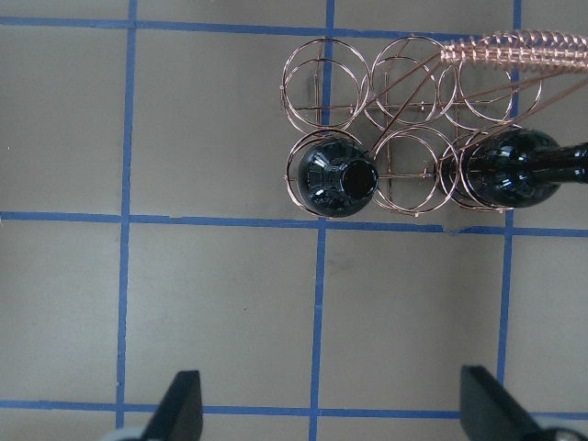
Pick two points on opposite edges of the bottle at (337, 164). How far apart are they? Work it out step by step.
True size ≈ 7.2 cm
Opposite edges: (337, 136), (337, 216)
Apparent size = 216 - 136 = 80 px
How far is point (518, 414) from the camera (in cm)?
11.2
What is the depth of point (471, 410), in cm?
13.6
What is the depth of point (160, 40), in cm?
51.9
